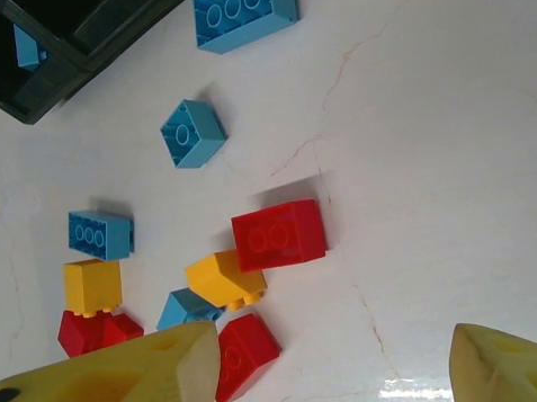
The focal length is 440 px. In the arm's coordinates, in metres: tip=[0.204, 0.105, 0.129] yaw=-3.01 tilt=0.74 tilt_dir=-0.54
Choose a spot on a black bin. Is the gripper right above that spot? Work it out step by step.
Black bin: pixel (50, 96)
Spot straight below the gripper: (494, 257)
Error right in the image ~ -0.353 m
Error up in the image ~ 0.097 m
Image right, in the arm's axes = (cos(yaw), sin(yaw)) = (cos(-3.01), sin(-3.01)) = (-0.991, -0.131)
Image up, in the arm's axes = (-sin(yaw), cos(yaw)) = (0.131, -0.991)
Move = error right * image right + error up * image up = -0.353 * (-0.991, -0.131) + 0.097 * (0.131, -0.991) = (0.363, -0.050) m
New position = tip + move = (0.204, 0.105) + (0.363, -0.050) = (0.567, 0.055) m
Distance to move = sqrt(0.363**2 + (-0.050)**2) = 0.366 m
Lined up (within 0.02 m)? 0.366 >= 0.02, so no
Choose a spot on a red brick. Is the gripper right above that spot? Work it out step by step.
Red brick: pixel (278, 234)
Spot straight below the gripper: (494, 257)
Error right in the image ~ -0.106 m
Error up in the image ~ 0.002 m
Image right, in the arm's axes = (cos(yaw), sin(yaw)) = (cos(-3.01), sin(-3.01)) = (-0.991, -0.131)
Image up, in the arm's axes = (-sin(yaw), cos(yaw)) = (0.131, -0.991)
Move = error right * image right + error up * image up = -0.106 * (-0.991, -0.131) + 0.002 * (0.131, -0.991) = (0.105, 0.012) m
New position = tip + move = (0.204, 0.105) + (0.105, 0.012) = (0.309, 0.117) m
Distance to move = sqrt(0.105**2 + 0.012**2) = 0.106 m
Lined up (within 0.02 m)? 0.106 >= 0.02, so no
